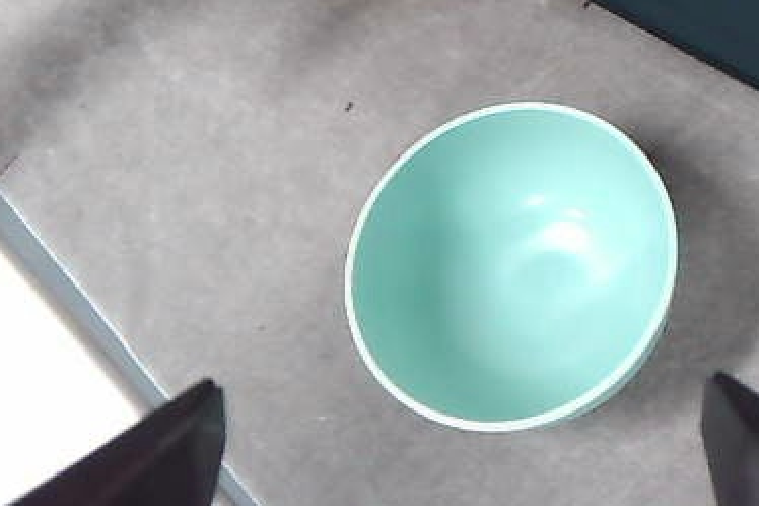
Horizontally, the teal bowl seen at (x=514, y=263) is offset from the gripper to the right.
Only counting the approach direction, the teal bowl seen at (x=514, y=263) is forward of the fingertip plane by 23.0 centimeters.
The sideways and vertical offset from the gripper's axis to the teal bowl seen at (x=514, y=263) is 2.1 centimeters to the right and 9.1 centimeters down.
